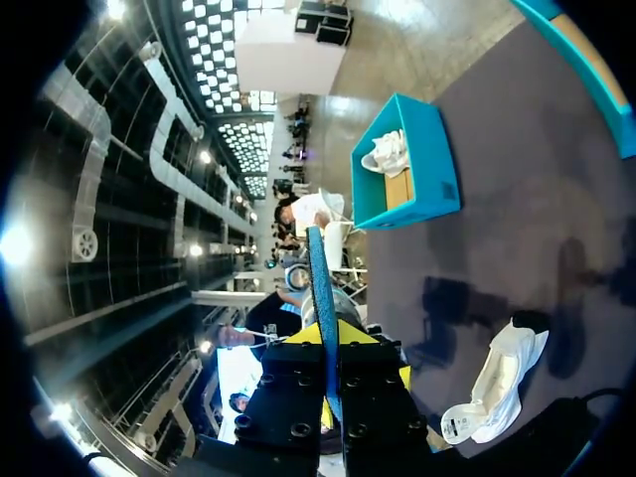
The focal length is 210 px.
Euclidean the insole at column 318, row 279–the point at column 237, row 343: 1.6 m
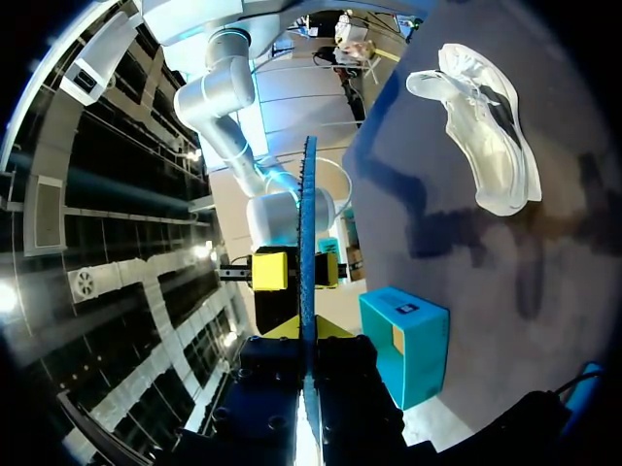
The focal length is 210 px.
Euclidean the point at column 155, row 342–the insole at column 308, row 194: 5.6 m
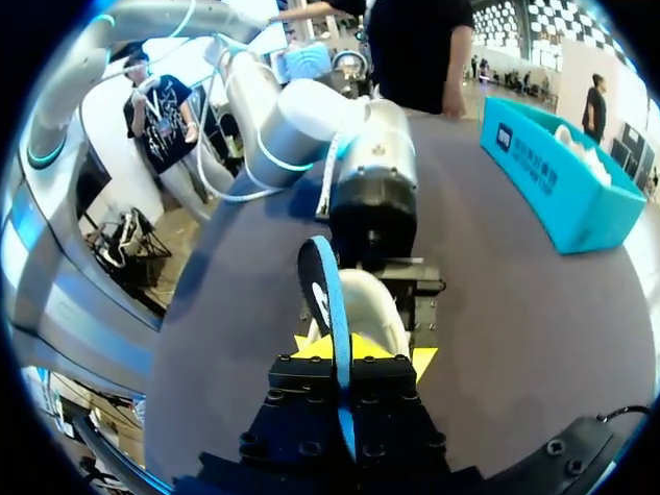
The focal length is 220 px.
Euclidean the point at column 424, row 133–the point at column 351, row 188: 0.5 m
